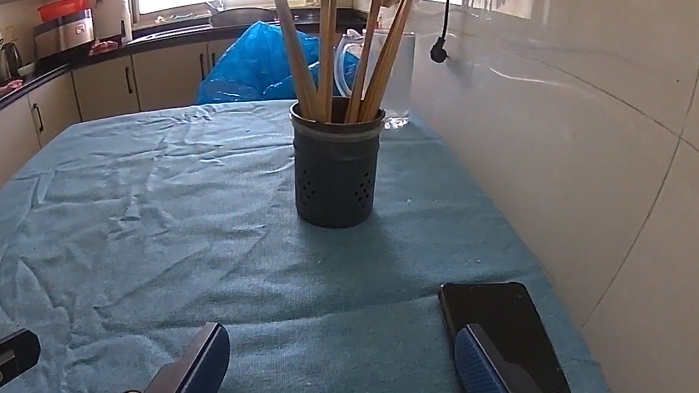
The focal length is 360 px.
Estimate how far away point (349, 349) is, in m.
0.220
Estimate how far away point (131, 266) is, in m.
0.269
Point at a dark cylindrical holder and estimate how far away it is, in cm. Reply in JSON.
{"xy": [334, 156], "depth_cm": 27.8}
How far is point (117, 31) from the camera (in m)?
1.546
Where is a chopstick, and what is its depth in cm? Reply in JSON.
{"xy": [304, 88], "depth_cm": 30.1}
